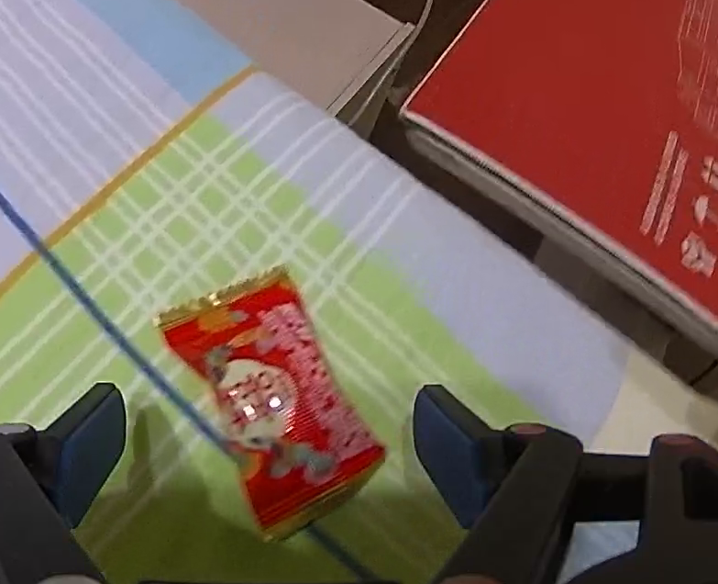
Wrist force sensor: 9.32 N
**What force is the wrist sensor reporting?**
The wrist sensor is reporting 9.32 N.

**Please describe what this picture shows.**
A small, shiny red wrapped packet with gold ends lies on a plaid cloth between the two dark jaws of a gripper, with a red box-like object off to the upper right.

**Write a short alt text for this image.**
A robot gripper hovers over a small red wrapped packet on a plaid cloth.

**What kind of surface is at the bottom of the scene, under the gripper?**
A green, blue and white plaid cloth

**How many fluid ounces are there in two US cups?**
There are 16 US fluid ounces in two US cups.

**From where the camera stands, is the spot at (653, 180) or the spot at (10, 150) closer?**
the spot at (10, 150)

